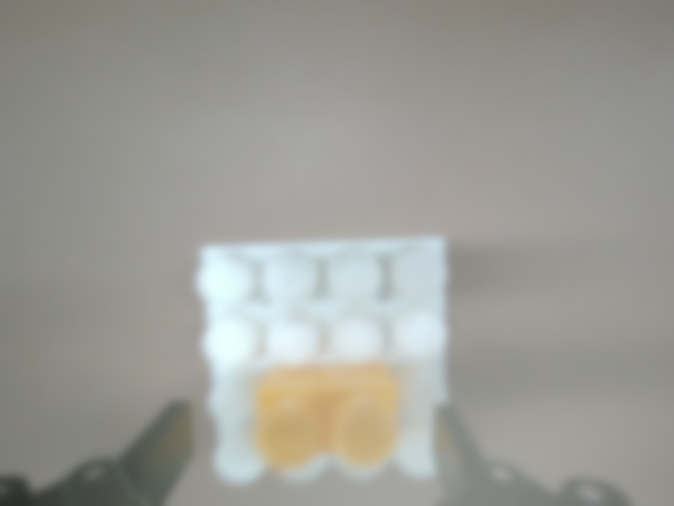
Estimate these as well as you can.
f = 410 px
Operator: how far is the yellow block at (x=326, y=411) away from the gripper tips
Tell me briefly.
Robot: The yellow block at (x=326, y=411) sits 25mm from the gripper's fingertips.
